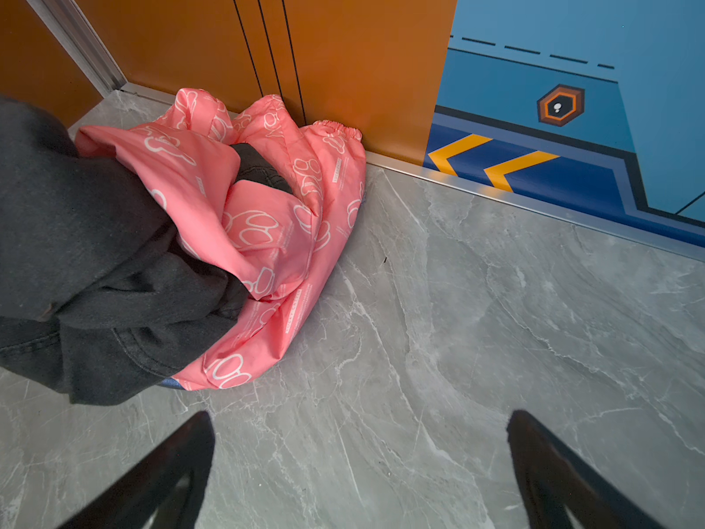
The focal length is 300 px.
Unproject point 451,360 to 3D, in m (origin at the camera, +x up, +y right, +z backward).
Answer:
(-0.093, 0.104, -0.309)

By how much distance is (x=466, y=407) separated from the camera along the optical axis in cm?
29.0

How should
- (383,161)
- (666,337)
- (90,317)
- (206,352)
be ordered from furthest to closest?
1. (383,161)
2. (666,337)
3. (206,352)
4. (90,317)

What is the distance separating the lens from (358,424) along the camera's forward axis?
0.943ft

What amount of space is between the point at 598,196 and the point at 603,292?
0.131m

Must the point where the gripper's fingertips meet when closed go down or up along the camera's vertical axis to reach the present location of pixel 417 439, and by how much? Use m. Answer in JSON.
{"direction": "down", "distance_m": 0.105}

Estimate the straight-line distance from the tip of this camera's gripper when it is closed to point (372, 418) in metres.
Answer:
0.215

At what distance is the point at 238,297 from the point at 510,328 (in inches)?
10.99

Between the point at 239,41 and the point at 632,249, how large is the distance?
578mm

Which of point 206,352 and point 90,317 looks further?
point 206,352

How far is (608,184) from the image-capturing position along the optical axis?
364mm

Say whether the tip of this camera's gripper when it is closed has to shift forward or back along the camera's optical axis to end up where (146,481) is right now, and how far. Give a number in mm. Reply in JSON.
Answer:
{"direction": "back", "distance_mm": 26}

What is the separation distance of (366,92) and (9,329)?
40.2cm

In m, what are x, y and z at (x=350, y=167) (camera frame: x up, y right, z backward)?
(0.114, -0.002, -0.367)

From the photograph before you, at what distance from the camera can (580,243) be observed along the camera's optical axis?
1.193 feet

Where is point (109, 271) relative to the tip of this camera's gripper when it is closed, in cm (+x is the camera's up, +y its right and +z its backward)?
(4.4, -13.4, -7.0)

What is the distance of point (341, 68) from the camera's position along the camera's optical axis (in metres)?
0.385

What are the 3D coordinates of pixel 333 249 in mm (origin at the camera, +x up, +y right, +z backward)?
(16, -20, -321)

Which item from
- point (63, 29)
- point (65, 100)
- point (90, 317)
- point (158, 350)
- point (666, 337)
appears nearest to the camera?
point (90, 317)

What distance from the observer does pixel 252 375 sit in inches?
10.69

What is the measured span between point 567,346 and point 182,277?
0.363 m

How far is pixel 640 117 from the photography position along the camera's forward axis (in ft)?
0.973

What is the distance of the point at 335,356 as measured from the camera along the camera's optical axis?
0.317 m

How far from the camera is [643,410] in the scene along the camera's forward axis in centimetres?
28.1

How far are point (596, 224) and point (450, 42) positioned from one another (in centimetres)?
28.3

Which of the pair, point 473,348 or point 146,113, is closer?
point 473,348

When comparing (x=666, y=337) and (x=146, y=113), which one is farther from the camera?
(x=146, y=113)
